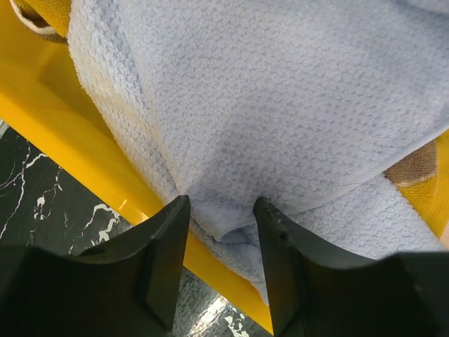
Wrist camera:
1. left or right of the jaws: the towel at (284, 101)
From what I can see, right.
2. Distance the end effector must still advance to come level with the towel at (284, 101)?
3.0 centimeters in the pointing direction.
